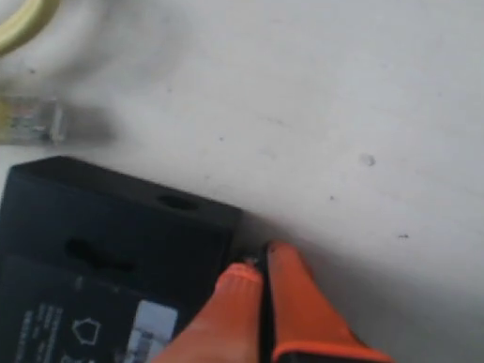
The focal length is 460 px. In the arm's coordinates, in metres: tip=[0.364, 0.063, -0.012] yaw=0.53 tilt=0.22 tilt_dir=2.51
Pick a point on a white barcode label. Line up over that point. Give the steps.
White barcode label: at (155, 320)
Where the gripper would land: (269, 272)
Gap right in the image ≈ -0.024 m
Gap up in the image ≈ -0.002 m
Image right, in the arm's axes = (cos(yaw), sin(yaw)) = (cos(0.53), sin(0.53)) = (0.863, 0.506)
Image up, in the arm's axes = (-sin(yaw), cos(yaw)) = (-0.506, 0.863)
Move = gap right × image right + gap up × image up = -0.024 × (0.863, 0.506) + (-0.002) × (-0.506, 0.863) = (-0.020, -0.014) m
Goal = tip + move = (0.364, 0.063) + (-0.020, -0.014) = (0.344, 0.049) m
Distance to move = √((-0.020)² + (-0.014)²) = 0.024 m
Lined up to begin with (within 0.02 m)? 0.024 ≥ 0.02, so no
